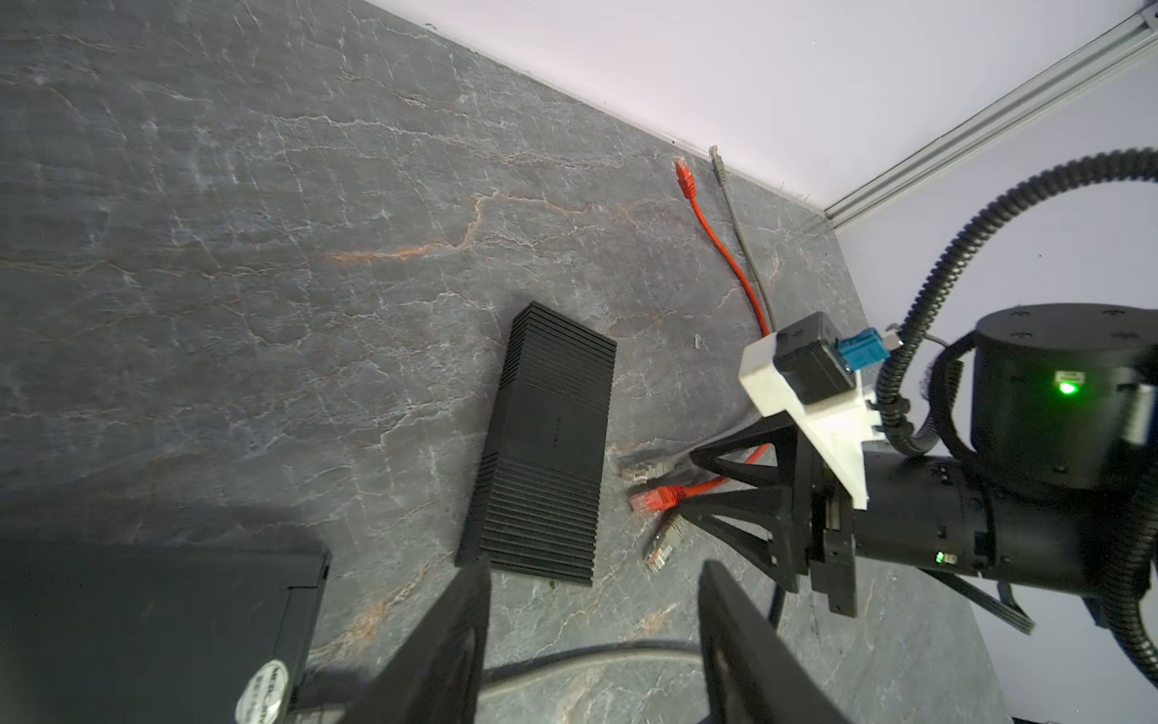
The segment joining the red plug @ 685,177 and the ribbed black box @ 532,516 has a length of 33.0 centimeters.
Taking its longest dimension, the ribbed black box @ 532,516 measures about 13.5 centimeters.
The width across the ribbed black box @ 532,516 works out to 6.8 centimeters.
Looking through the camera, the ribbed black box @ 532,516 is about 20.9 centimeters away.
